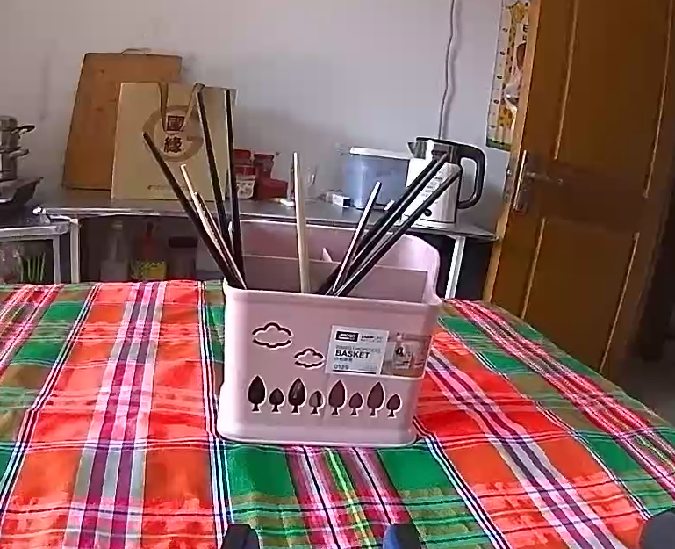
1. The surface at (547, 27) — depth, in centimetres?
Roughly 138.0 cm
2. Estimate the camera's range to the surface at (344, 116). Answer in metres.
Roughly 1.755 m
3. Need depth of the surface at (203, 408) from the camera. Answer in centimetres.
Roughly 39.0 cm
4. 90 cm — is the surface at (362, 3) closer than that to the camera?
No
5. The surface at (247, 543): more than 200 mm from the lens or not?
No
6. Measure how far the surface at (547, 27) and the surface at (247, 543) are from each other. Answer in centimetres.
Roughly 163.2 cm
